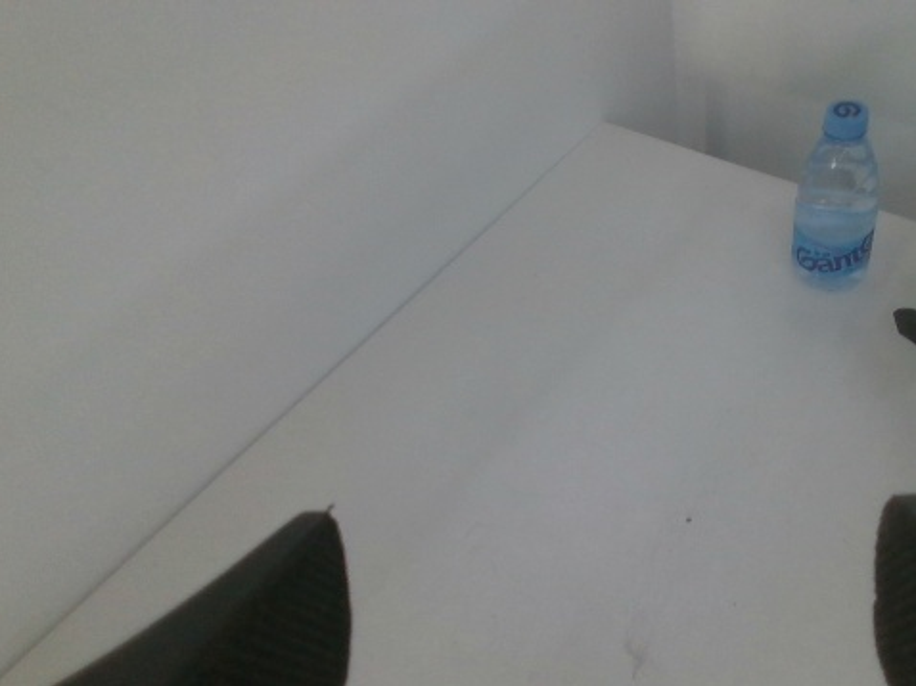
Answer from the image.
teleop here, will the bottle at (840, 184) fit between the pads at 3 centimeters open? No
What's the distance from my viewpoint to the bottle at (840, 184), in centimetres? 64.4 centimeters
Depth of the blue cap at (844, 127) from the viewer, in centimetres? 61.7 centimeters
